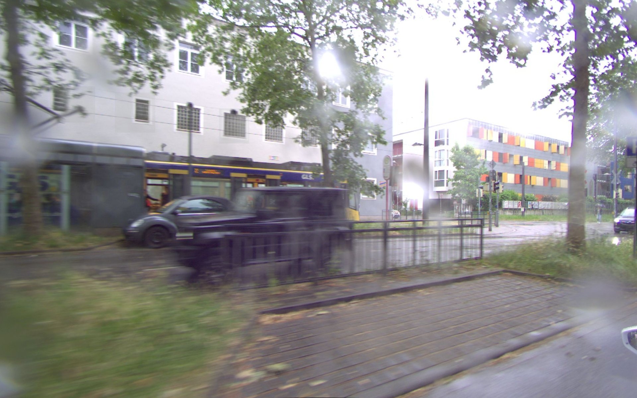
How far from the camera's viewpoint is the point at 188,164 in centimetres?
1162

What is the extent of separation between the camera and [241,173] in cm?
1477

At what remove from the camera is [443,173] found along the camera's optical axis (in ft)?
148

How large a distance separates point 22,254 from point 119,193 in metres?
3.16

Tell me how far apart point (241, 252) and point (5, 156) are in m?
8.59

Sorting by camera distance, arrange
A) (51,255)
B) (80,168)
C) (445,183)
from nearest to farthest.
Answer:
(51,255) → (80,168) → (445,183)

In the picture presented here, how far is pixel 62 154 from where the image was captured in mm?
9801

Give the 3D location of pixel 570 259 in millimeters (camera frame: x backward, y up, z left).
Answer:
(-6366, -1093, -4857)

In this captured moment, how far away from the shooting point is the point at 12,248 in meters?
7.82

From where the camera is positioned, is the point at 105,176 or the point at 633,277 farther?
the point at 105,176

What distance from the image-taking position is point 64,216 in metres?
9.83

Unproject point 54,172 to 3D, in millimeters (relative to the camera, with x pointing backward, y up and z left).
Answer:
(-11377, 974, 9294)

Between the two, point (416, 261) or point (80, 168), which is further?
point (80, 168)

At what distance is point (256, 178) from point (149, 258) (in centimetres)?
891

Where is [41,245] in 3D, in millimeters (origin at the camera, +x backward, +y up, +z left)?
(-8222, -1075, 7031)

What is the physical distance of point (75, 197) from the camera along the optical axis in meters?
11.7

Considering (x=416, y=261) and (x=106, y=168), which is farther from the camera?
(x=106, y=168)

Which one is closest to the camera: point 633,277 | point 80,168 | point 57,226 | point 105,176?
point 633,277

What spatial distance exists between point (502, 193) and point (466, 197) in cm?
510

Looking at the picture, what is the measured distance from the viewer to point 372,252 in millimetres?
5714

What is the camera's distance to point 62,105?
58.2ft

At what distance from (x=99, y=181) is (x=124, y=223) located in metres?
1.47

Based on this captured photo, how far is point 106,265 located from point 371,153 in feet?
74.3
